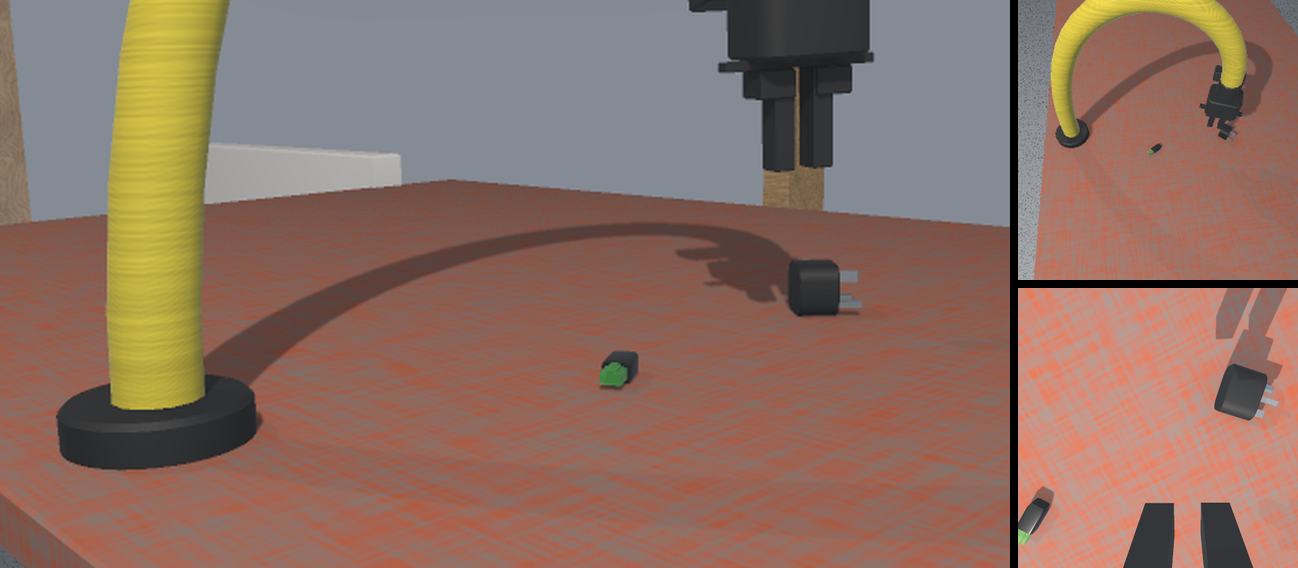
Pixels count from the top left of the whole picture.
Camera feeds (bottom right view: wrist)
**Question:** What left/right and up/down correction puts the plug at 1243,393 dead ahead of the jaws?
**Answer:** Right by 1.6 inches; up by 2.2 inches.

**Question:** By how much should the gripper move forward to bring its tips level with the plug at 1243,393?
**Answer:** Approx. 2.8 inches.

